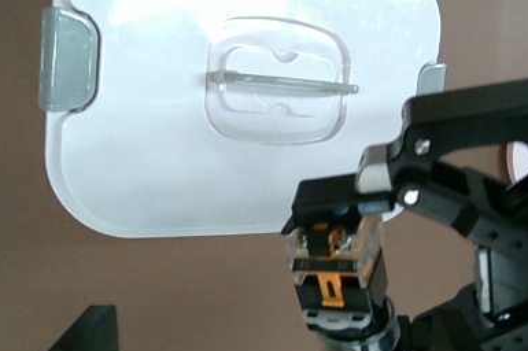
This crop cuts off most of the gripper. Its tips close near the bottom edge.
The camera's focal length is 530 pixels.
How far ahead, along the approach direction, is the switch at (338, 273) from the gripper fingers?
1.5 centimetres
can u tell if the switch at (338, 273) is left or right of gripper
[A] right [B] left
A
